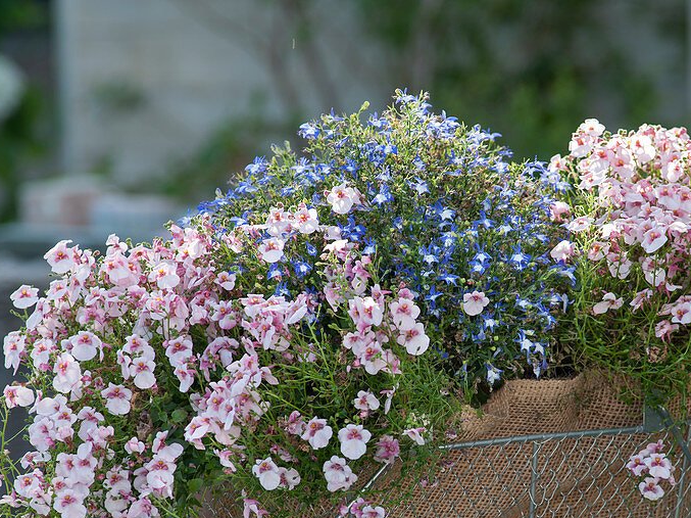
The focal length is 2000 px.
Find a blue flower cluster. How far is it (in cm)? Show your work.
Position in the image: (424, 230)
Edges: (258, 158), (565, 300)
Size in the image = √((565 - 258)² + (300 - 158)²) = 338 px
Real size ≈ 24.4 cm
Depth = focal length × real size / size in the image = 2000 × 24.4 / 338 = 144.4 cm
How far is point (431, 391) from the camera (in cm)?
138.1
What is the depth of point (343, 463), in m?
1.370
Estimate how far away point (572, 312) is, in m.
1.458
